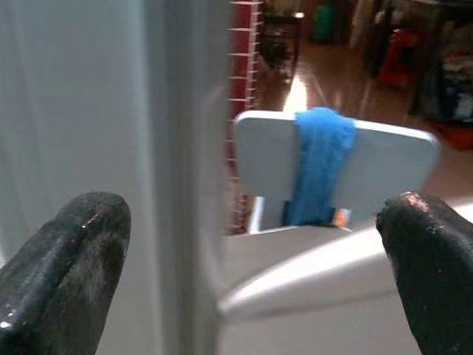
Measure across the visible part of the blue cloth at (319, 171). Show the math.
Real size ≈ 24.4 cm
Opposite edges: (313, 224), (327, 107)
Size in pixels = √((327 - 313)² + (224 - 107)²) = 118 px
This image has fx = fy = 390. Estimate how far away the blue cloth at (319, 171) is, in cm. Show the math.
Distance = focal length × real size / size in pixels = 390 × 24.4 / 118 = 80.6 cm
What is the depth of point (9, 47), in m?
0.122
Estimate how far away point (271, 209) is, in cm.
85.9
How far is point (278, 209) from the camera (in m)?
0.856
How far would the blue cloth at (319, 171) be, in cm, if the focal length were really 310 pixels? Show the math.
Distance = focal length × real size / size in pixels = 310 × 24.4 / 118 = 64.1 cm
